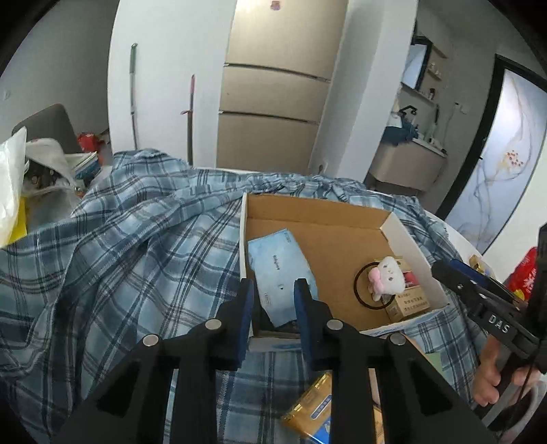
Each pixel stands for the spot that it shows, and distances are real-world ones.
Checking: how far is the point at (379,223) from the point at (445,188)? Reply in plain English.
It comes to 191.3 cm.
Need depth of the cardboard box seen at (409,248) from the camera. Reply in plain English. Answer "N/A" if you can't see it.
About 26.3 cm.
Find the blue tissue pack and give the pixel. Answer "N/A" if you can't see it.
(279,270)
